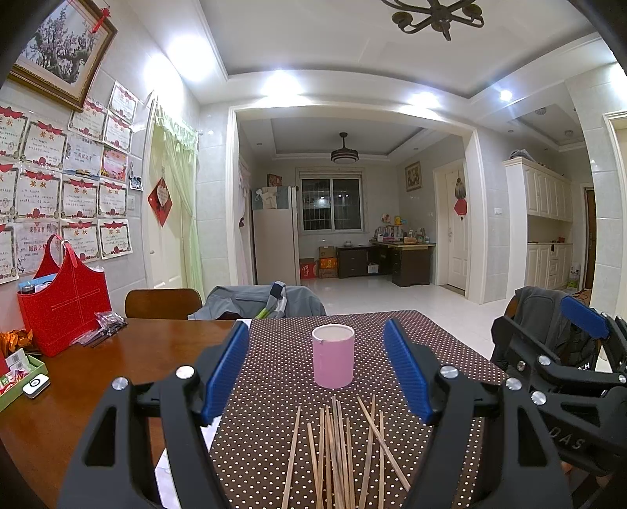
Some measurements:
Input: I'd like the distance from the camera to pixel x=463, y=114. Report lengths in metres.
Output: Pixel x=463, y=114 sits about 2.203 metres away.
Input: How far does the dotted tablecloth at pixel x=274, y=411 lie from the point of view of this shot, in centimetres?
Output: Close to 35.3 centimetres.
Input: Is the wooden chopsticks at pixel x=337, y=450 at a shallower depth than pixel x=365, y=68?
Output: Yes.
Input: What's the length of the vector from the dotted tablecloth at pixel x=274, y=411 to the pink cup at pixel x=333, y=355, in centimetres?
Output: I'd say 14.7 centimetres.
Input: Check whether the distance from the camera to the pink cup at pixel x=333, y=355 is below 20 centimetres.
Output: No.
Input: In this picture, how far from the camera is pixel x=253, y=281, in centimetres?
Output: About 362.0 centimetres.
